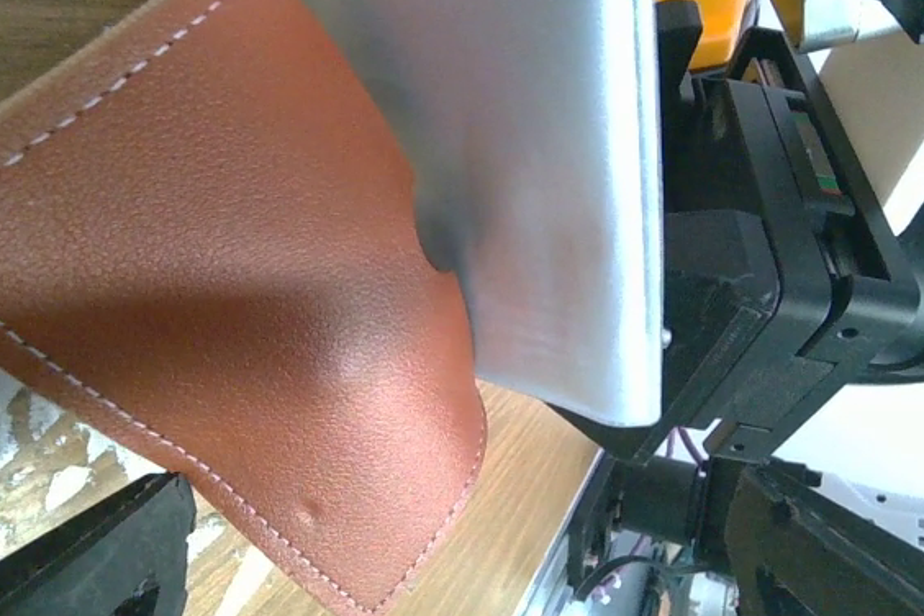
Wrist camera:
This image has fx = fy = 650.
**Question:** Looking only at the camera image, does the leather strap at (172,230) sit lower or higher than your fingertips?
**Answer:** higher

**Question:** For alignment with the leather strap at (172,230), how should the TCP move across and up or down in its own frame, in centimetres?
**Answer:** 3.8 cm left; 4.1 cm up

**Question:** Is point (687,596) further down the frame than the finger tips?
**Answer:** yes

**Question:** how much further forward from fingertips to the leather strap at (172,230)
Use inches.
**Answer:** 0.3 in

